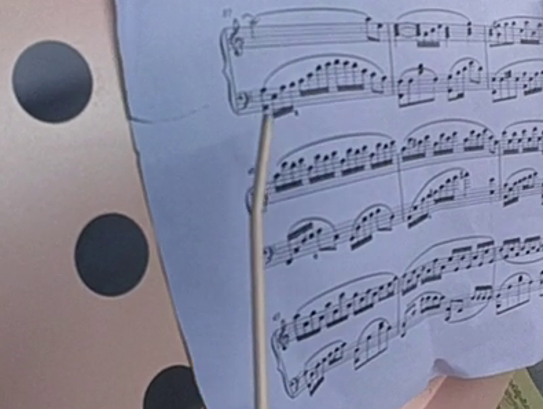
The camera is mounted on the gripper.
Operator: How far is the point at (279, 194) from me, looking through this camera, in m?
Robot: 0.137 metres
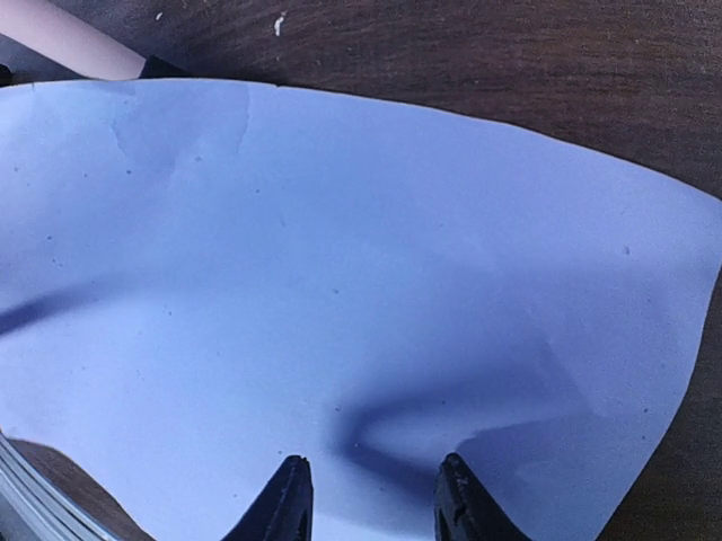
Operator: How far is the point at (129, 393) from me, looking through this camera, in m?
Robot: 0.130 metres
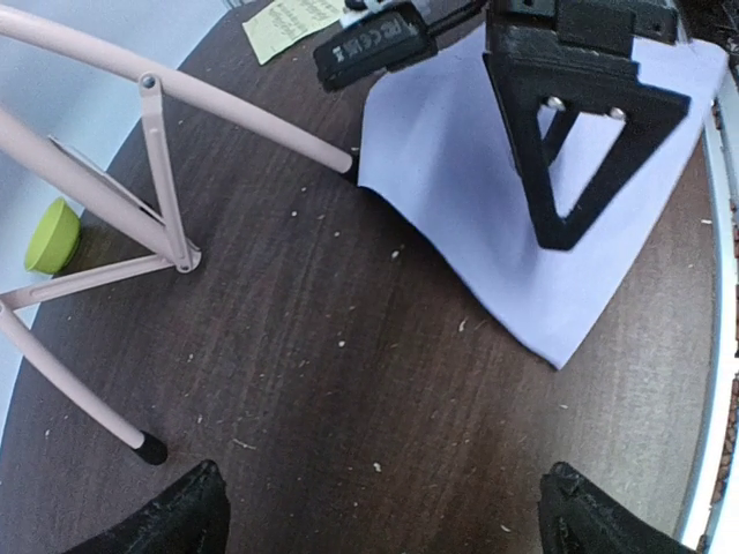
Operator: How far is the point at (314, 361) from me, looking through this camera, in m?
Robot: 0.223 metres
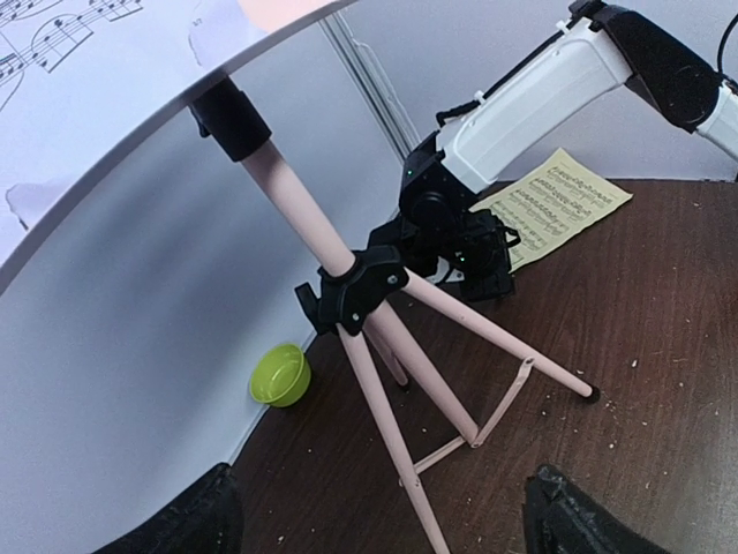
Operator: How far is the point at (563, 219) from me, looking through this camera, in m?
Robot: 0.590 metres
